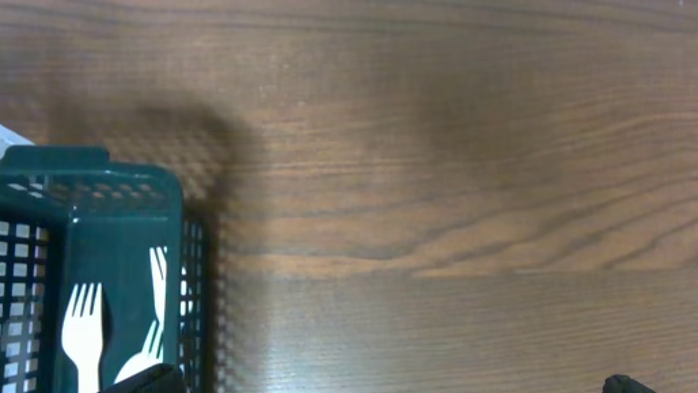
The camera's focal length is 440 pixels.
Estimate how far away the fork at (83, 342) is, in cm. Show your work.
Real size ~ 2.7 cm
Edges: (61, 342), (102, 342)
Apparent size = 102 - 61 = 41 px
Depth = focal length * real size / apparent size = 440 * 2.7 / 41 = 29.0 cm
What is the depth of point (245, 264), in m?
0.32
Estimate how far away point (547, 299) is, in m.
0.33
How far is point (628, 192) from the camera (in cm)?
34.2
